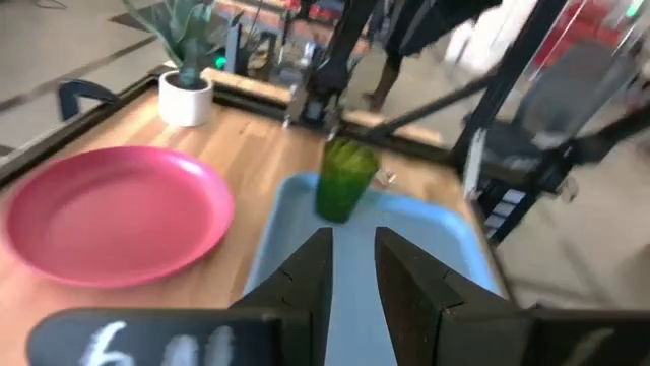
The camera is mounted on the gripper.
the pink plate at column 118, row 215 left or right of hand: left
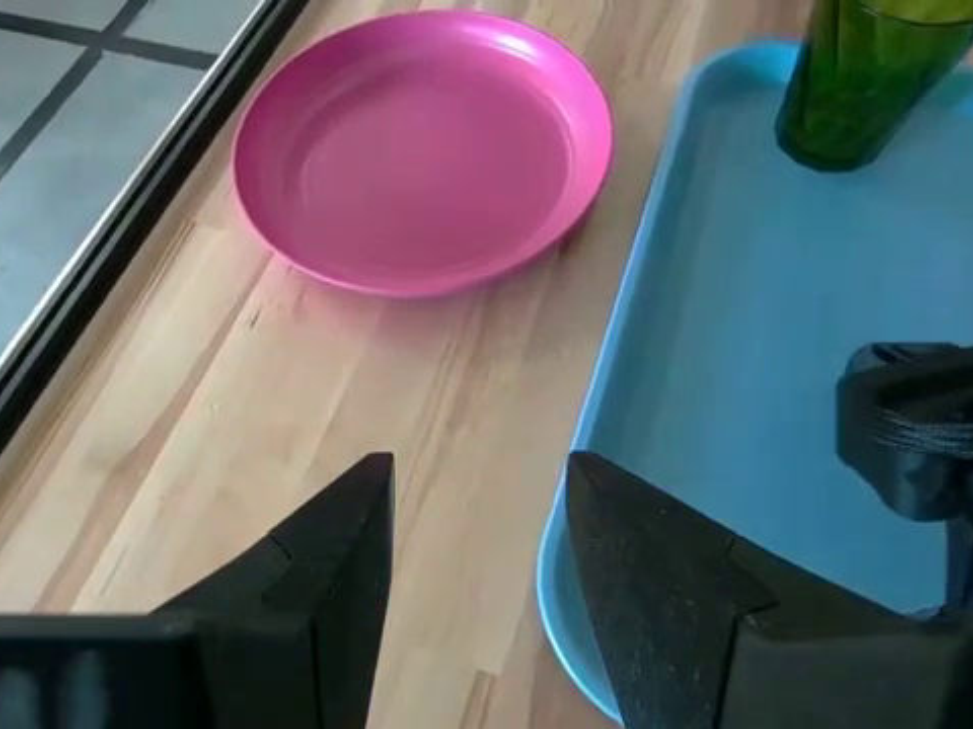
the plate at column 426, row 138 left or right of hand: left
